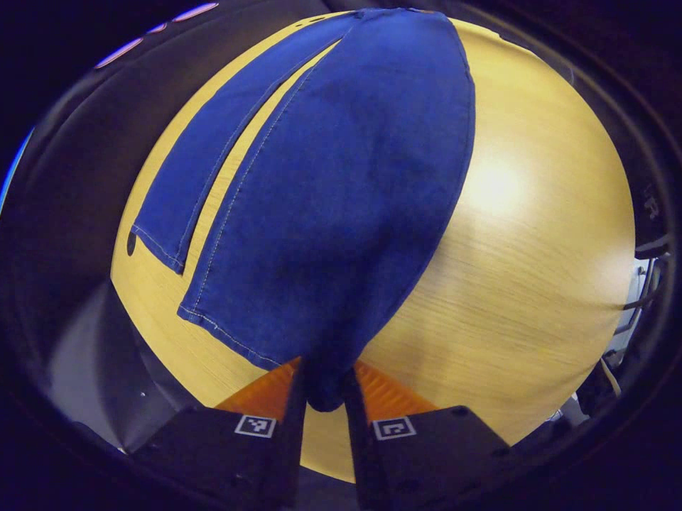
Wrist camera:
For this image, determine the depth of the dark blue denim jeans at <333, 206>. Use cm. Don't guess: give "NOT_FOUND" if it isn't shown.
17.9
